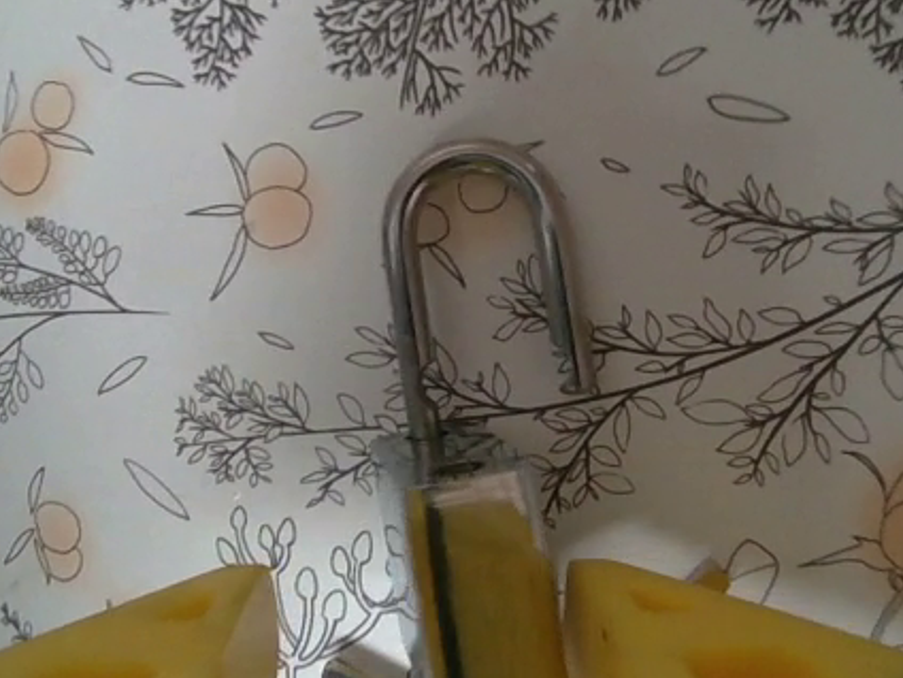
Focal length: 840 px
I want to touch the padlock at pixel (458, 493). How should I move, in my own frame? A rough figure will do. Answer in a sentence. Answer: From the current fingertip position, the padlock at pixel (458, 493) is reached by moving 4 mm right, 12 mm up and 4 mm forward.
